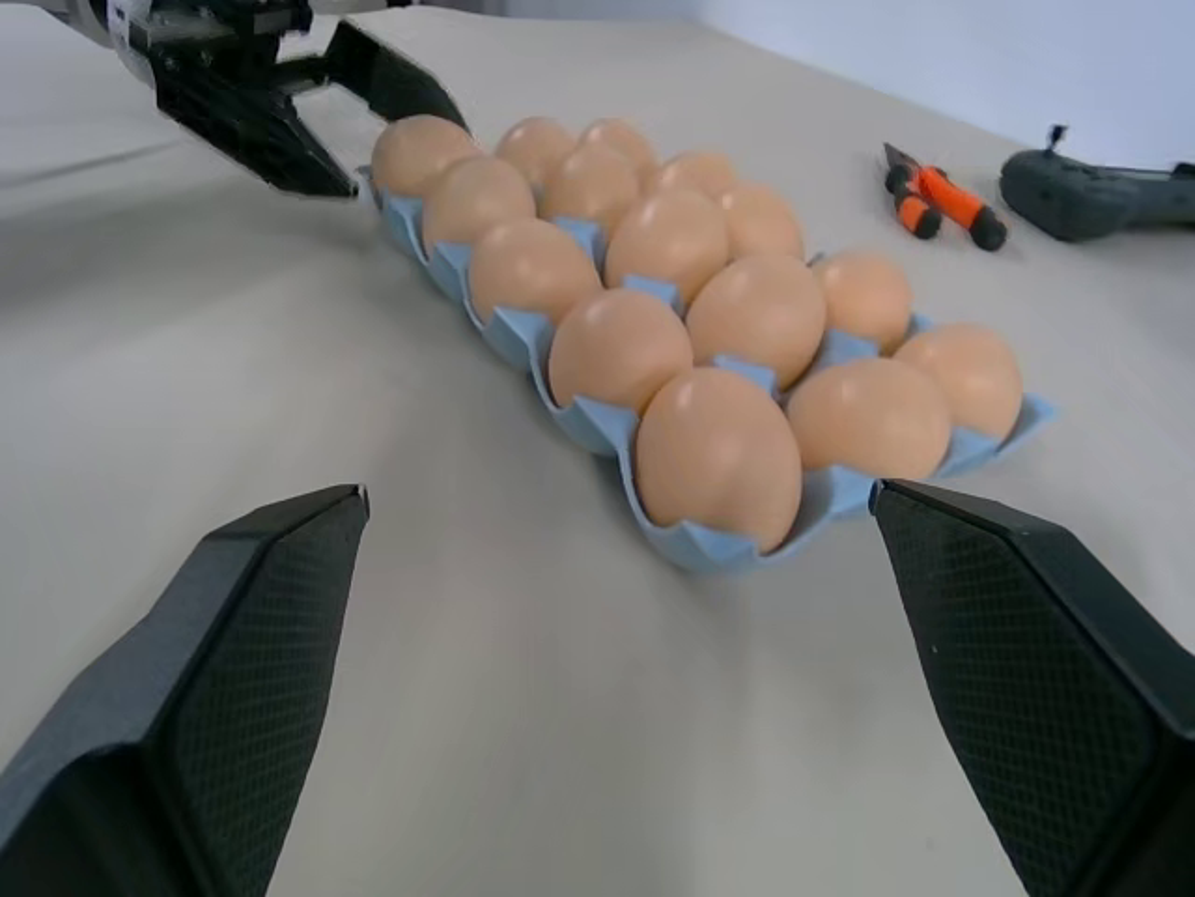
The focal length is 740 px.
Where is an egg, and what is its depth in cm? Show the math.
Location: (716, 447)
Endpoints: (636, 433), (799, 475)
Size in the image = √((799 - 636)² + (475 - 433)²) = 168 px
Actual size ≈ 4.1 cm
Distance = focal length × actual size / size in the image = 740 × 4.1 / 168 = 18.1 cm
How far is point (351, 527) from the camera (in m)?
0.096
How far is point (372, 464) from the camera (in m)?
0.209
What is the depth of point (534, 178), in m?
0.297
